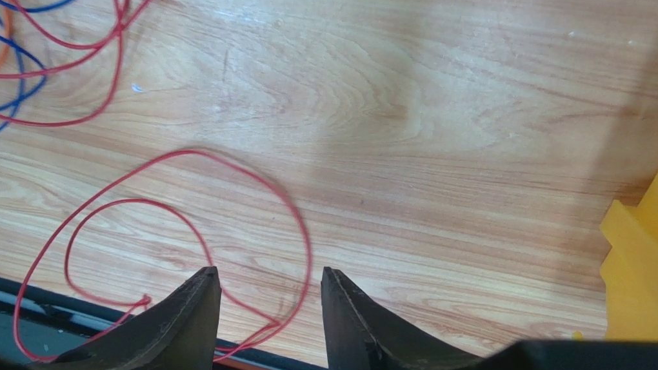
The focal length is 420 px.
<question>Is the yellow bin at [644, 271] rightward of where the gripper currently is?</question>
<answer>yes</answer>
